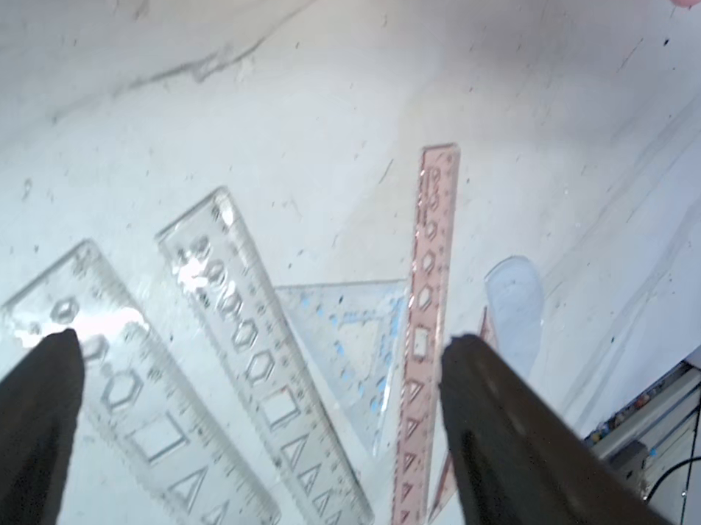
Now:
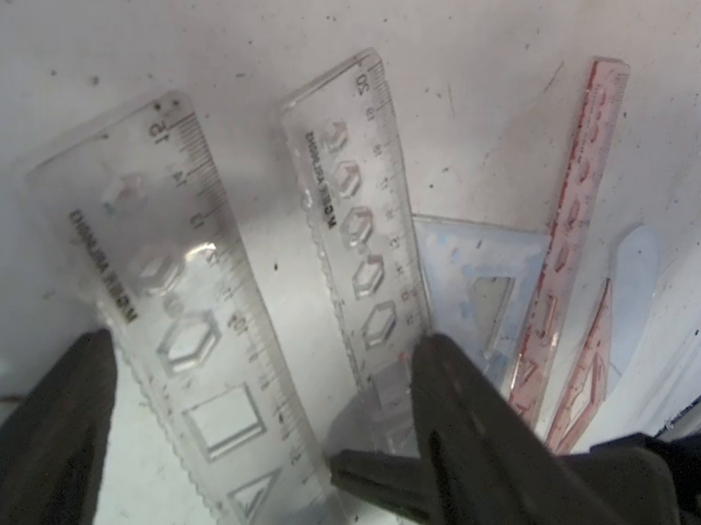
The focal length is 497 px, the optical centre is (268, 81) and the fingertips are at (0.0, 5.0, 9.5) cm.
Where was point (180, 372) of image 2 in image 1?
[119, 411]
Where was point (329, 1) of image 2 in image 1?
[186, 167]
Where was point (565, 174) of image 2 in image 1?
[414, 235]
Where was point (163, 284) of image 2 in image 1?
[100, 357]
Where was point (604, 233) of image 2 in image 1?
[471, 272]
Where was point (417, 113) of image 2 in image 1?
[267, 220]
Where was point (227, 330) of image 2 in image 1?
[147, 380]
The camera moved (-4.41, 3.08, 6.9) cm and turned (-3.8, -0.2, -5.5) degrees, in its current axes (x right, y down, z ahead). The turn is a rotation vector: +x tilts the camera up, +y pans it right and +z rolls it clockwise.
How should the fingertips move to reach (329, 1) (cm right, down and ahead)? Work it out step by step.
Same point in image 1: (186, 167)
Lens distortion: small
Corrected for the turn = (186, 167) rotated by (3.8, 0.2, 5.5) degrees = (182, 125)
Disparity in x = 182 - 329 = -147 px
Pixels from centre = 182 - 268 = -86 px
Depth = (focal length · move right - pixels from centre · move ahead) / disparity = (497 · (-4.41) - (-86) · 6.9) / (-147) = (-2191.77 - (-593.4)) / (-147) = -1598.37 / (-147) = 10.9 cm
Right of the camera = (x - centre x) · depth / focal length = (329 - 268) · 10.9 / 497 = 1.3 cm
Down from the camera = (y - centre y) · depth / focal length = (1 - 81) · 10.9 / 497 = -1.8 cm
Offset = (right, down, depth) - fingertips = (1.3, -1.8, 10.9) - (0.0, 5.0, 9.5) = (1.3, -6.8, 1.4) cm
Between the fingers? no
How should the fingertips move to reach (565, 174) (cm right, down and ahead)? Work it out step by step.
Same point in image 1: (414, 235)
Lens distortion: small
Corrected for the turn = (414, 235) rotated by (3.8, 0.2, 5.5) degrees = (400, 213)
Disparity in x = 400 - 565 = -165 px
Pixels from centre = 400 - 268 = 132 px
Depth = (focal length · move right - pixels from centre · move ahead) / disparity = (497 · (-4.41) - 132 · 6.9) / (-165) = (-2191.77 - 910.8) / (-165) = -3102.57 / (-165) = 18.8 cm
Right of the camera ≈ 11.3 cm
Down from the camera ≈ 3.3 cm
Offset = (right, down, depth) - fingertips = (11.3, 3.3, 18.8) - (0.0, 5.0, 9.5) = (11.3, -1.7, 9.3) cm
Between the fingers? no
